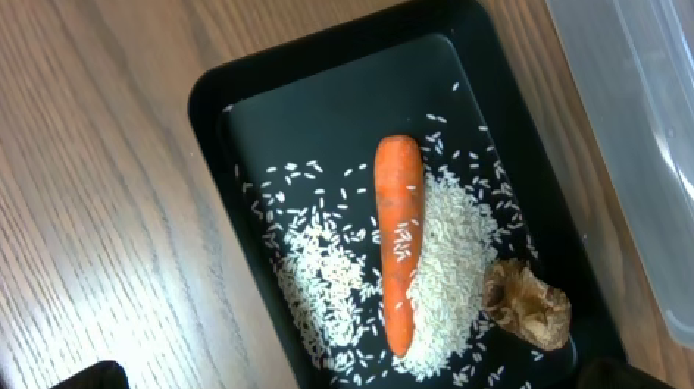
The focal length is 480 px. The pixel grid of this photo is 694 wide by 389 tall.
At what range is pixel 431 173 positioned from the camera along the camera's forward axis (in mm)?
315

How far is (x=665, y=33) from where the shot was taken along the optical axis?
23.8 centimetres

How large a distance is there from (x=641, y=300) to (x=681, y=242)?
2.51 inches

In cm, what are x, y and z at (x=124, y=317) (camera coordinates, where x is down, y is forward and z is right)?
(7.6, 29.1, -13.6)

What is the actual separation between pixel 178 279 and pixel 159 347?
0.043 metres

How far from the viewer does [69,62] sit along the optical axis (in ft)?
0.991

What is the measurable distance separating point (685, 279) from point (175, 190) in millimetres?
326

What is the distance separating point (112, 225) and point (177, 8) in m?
0.144

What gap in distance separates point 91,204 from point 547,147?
0.301 metres

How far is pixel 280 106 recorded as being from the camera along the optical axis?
1.019ft

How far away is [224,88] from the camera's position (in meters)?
0.294

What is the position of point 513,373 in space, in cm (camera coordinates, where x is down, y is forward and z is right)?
(12.0, 31.0, 11.1)

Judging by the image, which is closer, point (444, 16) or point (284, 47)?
point (284, 47)

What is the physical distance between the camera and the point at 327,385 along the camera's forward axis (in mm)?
298

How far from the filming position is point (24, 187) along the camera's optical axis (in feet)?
0.960

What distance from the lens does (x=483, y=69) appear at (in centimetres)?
31.3

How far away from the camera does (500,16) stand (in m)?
0.335

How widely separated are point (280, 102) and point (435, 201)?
0.392 ft

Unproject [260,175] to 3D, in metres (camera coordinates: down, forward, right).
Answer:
(-0.012, 0.305, -0.054)

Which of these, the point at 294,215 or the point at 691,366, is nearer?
the point at 294,215

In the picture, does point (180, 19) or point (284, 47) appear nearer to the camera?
point (284, 47)
